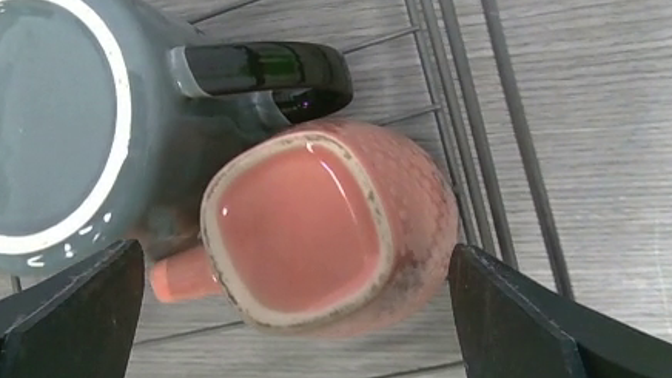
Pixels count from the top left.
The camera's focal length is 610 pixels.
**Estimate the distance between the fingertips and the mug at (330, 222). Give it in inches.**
0.9 in away.

